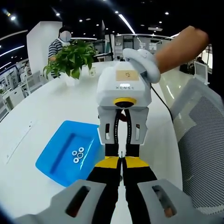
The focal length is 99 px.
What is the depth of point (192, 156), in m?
0.200
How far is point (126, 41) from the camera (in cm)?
494.3
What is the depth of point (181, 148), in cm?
27.7
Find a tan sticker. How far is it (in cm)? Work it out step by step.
Location: (128, 75)
Opposite edges: (116, 75), (138, 75)
Span in pixels = 138 - 116 = 22 px
Physical span ~ 2.4 cm
Distance = focal length * physical span / span in pixels = 99 * 2.4 / 22 = 10.8 cm
